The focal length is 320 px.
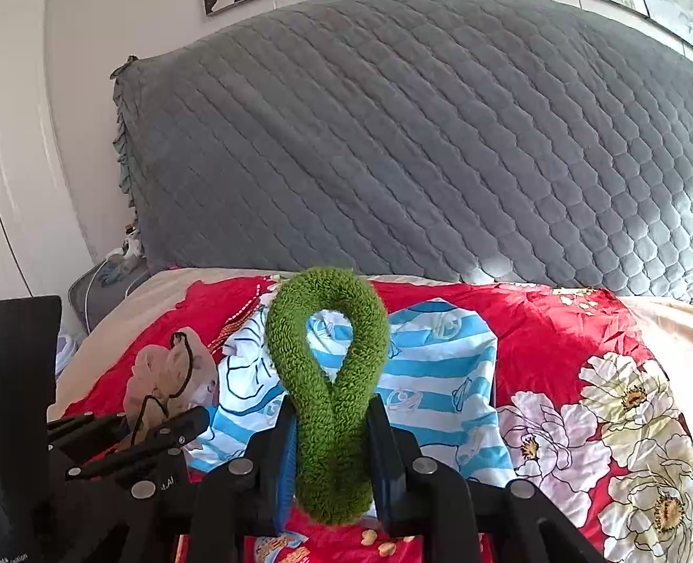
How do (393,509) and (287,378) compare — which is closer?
(393,509)

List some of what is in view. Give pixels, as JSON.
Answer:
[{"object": "fuzzy green scrunchie", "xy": [329, 374]}]

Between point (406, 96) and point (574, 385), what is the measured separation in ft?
1.578

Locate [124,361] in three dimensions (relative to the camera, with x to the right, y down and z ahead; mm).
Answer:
(-349, 116, 411)

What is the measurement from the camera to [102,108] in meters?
0.794

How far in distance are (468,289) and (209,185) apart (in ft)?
1.659

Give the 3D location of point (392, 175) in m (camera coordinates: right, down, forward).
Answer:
(0.077, -0.180, 0.523)

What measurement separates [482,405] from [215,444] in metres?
0.257

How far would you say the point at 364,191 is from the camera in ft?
1.772

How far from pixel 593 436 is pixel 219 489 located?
334 millimetres

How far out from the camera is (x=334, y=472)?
9.2 centimetres

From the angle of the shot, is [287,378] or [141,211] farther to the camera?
[141,211]

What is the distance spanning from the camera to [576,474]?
195 mm

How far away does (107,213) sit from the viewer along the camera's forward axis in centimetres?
94.6

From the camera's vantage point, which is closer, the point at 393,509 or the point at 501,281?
the point at 393,509

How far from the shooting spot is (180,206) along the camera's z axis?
60.1 centimetres

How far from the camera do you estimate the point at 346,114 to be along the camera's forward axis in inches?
19.50

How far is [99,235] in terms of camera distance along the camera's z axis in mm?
978
